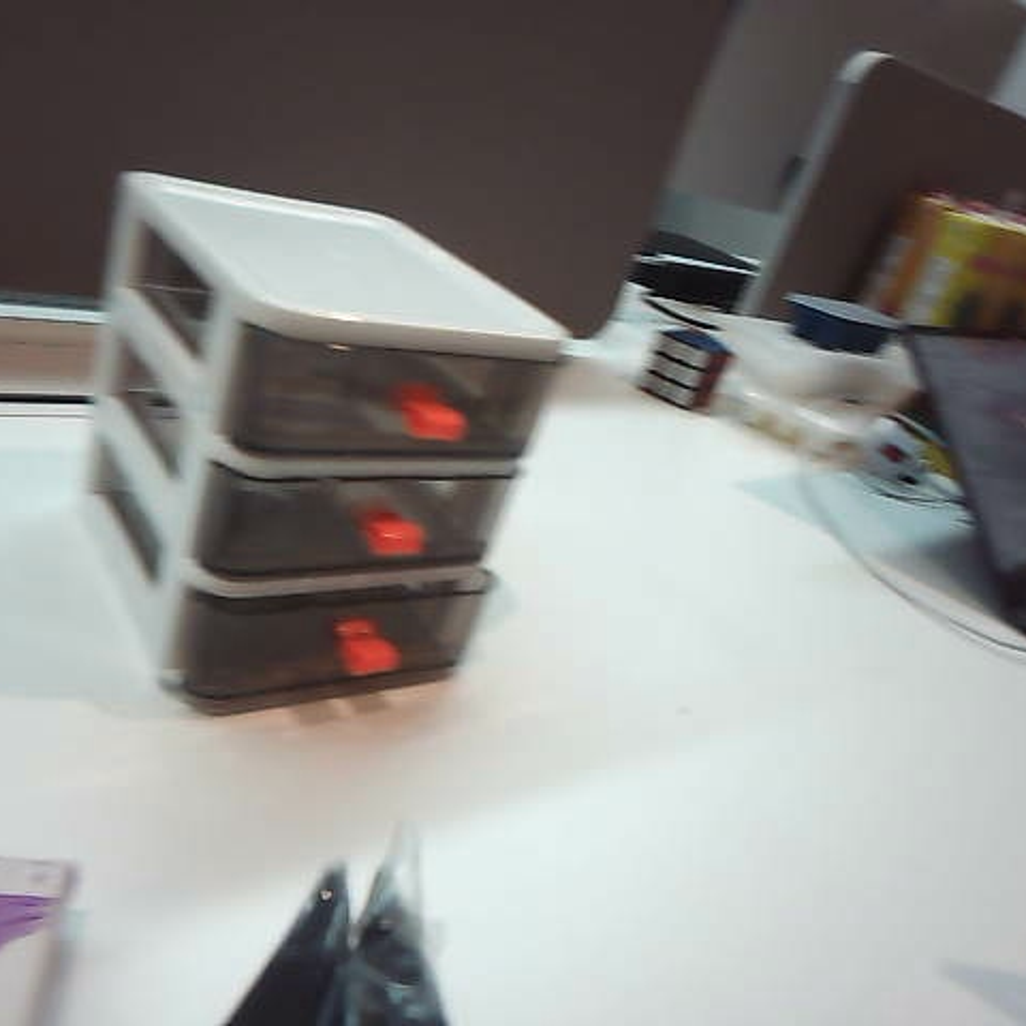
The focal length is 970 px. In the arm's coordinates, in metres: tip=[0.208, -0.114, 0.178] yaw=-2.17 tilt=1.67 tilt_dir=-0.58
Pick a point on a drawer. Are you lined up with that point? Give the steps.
Drawer: at (304, 396)
Where the gripper would land if lowered vertically: below the picture
Error right in the picture ≈ -0.036 m
Error up in the picture ≈ 0.237 m
Picture right, in the arm's axes = (cos(yaw), sin(yaw)) = (cos(-2.17), sin(-2.17)) = (-0.564, -0.826)
Picture up, in the arm's axes = (-sin(yaw), cos(yaw)) = (0.826, -0.564)
Move = error right × picture right + error up × picture up = -0.036 × (-0.564, -0.826) + 0.237 × (0.826, -0.564) = (0.216, -0.104) m
Target = tip + move = (0.208, -0.114) + (0.216, -0.104) = (0.424, -0.218) m
Length of the move = √(0.216² + (-0.104)²) = 0.240 m
Lined up (within 0.02 m)? 0.240 ≥ 0.02, so no
